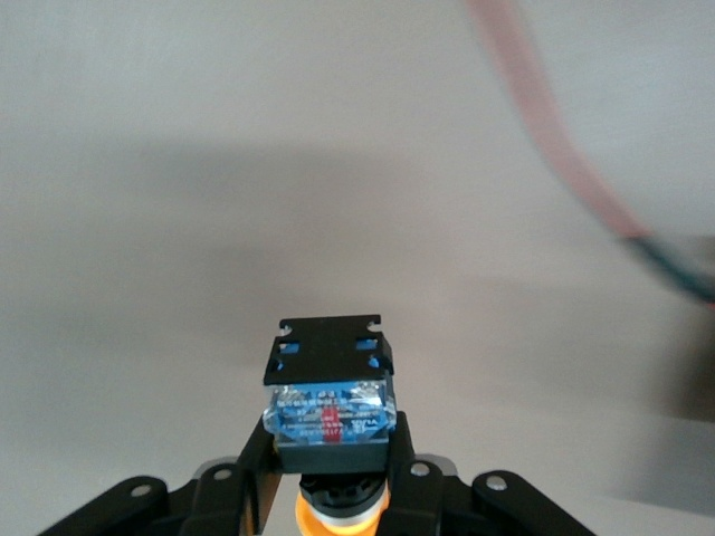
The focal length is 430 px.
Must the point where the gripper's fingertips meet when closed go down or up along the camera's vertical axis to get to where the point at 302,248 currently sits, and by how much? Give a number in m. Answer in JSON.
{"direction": "up", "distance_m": 0.077}

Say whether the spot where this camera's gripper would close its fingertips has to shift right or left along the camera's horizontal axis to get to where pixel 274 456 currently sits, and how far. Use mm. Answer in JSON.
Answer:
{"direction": "left", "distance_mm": 19}

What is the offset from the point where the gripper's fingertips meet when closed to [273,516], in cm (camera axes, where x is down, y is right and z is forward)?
(13.2, -6.0, 17.9)

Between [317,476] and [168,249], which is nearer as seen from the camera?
[317,476]

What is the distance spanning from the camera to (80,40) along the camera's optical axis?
24.4 centimetres

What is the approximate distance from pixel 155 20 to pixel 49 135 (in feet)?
0.33

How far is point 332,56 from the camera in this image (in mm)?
229

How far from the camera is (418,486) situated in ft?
0.36

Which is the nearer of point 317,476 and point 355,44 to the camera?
point 317,476

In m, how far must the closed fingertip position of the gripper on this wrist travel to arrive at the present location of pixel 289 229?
0.14

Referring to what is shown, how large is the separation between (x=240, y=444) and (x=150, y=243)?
0.532 ft

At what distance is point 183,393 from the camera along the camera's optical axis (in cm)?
31.7

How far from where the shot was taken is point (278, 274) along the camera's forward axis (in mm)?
275

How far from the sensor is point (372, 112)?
23.6 cm

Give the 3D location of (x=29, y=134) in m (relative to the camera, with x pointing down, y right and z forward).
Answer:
(-0.086, -0.206, 0.267)

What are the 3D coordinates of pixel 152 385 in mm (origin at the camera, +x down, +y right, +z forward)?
(84, -154, 318)

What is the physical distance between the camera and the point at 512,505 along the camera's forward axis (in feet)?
0.33

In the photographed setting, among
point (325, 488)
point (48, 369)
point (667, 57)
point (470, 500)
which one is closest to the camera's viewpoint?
point (470, 500)

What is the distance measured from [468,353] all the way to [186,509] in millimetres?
202

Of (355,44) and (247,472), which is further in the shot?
(355,44)

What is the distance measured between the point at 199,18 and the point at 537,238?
22.2 cm

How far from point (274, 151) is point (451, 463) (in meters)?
0.24

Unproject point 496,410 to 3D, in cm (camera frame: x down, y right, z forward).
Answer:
(9.1, 9.0, 28.6)

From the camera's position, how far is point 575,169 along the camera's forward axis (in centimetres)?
23.1

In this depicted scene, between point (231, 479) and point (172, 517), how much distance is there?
0.02 m

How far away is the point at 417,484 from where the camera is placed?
0.362 feet

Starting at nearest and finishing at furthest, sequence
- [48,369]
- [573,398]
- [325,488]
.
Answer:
[325,488] < [573,398] < [48,369]
